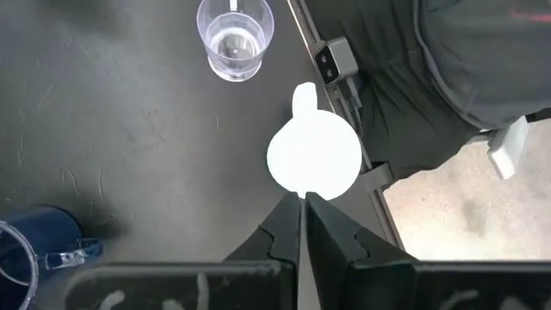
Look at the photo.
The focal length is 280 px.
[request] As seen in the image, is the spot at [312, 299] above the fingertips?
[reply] No.
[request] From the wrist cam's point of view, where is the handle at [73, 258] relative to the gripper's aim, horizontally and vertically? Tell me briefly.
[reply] Move the gripper 0.203 m left and 0.123 m down.
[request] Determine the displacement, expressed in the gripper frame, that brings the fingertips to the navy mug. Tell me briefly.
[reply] Move 0.223 m left, 0.107 m down and 0.111 m forward.
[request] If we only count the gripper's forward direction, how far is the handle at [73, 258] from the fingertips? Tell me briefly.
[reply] 0.115 m forward.
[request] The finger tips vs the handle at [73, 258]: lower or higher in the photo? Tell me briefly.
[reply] In the photo, the finger tips appear higher than the handle at [73, 258].
